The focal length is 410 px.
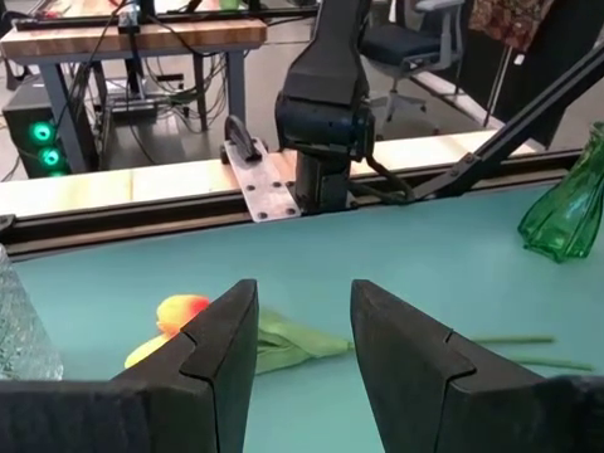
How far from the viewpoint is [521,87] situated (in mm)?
2623

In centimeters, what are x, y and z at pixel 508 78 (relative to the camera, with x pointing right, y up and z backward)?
(133.0, 95.4, -272.4)

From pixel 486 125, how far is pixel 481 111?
0.745 feet

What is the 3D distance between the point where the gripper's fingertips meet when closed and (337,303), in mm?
245

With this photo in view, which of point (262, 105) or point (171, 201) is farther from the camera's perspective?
point (262, 105)

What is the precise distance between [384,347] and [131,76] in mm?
2772

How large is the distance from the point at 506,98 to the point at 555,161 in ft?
8.44

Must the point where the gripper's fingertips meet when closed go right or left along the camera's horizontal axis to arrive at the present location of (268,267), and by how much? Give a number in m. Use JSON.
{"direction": "left", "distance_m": 0.033}

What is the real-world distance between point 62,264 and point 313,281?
23.4 centimetres

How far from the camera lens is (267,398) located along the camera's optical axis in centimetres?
28.1

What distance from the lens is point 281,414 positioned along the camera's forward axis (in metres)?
0.27

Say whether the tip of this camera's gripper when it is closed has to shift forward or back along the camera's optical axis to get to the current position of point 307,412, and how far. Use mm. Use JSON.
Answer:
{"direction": "forward", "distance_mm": 165}

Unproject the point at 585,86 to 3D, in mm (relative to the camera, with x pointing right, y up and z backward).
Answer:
(286, 142, -432)

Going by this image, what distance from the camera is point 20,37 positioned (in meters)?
1.10

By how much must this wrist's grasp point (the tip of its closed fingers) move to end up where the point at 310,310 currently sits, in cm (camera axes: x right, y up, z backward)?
(0.4, -5.0, -23.2)

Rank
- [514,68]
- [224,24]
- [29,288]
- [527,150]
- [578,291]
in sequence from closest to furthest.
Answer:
[29,288], [578,291], [527,150], [224,24], [514,68]

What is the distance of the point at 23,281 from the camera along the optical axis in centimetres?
34.4

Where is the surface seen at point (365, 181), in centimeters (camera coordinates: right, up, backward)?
(7.3, 5.2, -48.2)

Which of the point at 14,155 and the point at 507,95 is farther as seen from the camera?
the point at 507,95

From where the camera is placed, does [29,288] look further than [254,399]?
Yes

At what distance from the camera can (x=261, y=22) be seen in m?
1.29

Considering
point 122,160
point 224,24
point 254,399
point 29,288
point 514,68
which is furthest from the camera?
point 514,68

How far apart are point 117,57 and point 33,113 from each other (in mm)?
617

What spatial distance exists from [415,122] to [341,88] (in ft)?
8.66

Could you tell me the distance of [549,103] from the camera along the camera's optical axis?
0.44 meters

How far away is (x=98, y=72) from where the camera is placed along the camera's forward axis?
2160 mm

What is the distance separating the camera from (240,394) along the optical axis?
2.99 inches
